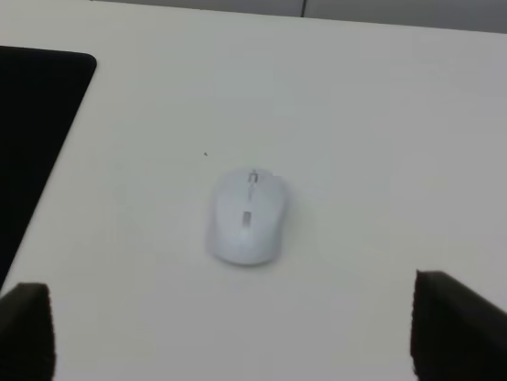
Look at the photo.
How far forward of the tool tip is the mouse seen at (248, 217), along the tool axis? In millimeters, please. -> 259 millimeters
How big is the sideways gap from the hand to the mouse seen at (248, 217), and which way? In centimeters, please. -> 2.9 centimeters right
